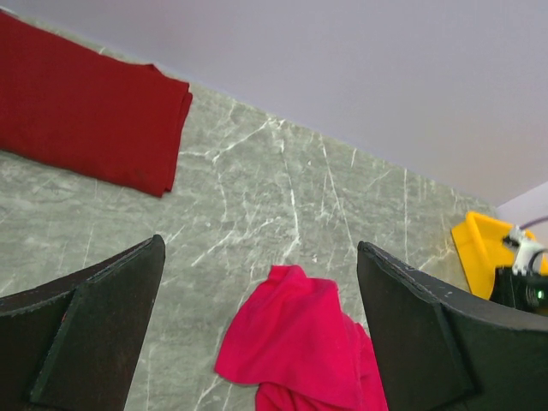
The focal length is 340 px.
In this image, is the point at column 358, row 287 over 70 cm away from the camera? No.
